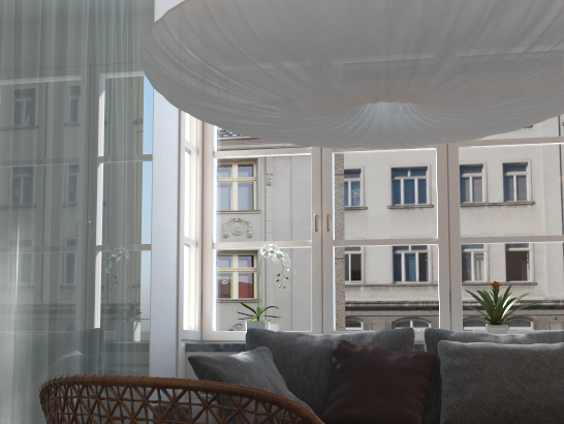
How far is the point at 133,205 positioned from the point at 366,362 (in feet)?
4.19

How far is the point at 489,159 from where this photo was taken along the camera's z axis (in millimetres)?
59492

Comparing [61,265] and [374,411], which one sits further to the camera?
[374,411]

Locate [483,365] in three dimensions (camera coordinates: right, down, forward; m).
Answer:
(0.90, 0.68, 4.09)

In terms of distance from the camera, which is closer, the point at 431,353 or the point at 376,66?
the point at 376,66

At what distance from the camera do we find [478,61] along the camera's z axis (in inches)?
91.0

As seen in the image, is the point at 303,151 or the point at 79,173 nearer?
the point at 79,173

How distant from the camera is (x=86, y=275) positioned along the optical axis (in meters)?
3.43

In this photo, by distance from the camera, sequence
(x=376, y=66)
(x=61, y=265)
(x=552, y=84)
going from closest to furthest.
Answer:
(x=376, y=66)
(x=552, y=84)
(x=61, y=265)

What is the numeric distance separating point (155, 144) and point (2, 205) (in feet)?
5.47

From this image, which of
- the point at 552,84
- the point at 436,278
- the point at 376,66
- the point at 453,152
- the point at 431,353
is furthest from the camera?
the point at 436,278

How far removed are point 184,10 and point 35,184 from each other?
99 centimetres

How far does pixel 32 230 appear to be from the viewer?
117 inches

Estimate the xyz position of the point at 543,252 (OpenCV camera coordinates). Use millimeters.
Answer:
(16100, 2547, 57191)

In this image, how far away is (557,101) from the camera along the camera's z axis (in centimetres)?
268

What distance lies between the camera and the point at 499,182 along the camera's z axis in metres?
59.0

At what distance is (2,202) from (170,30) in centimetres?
81

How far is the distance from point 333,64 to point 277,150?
9.59 feet

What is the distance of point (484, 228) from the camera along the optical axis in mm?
59035

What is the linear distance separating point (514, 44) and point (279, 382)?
2.31 m

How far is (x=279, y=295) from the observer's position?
206 ft

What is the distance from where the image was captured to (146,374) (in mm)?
4126

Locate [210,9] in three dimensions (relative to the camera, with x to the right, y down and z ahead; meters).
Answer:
(-0.18, -0.49, 2.26)
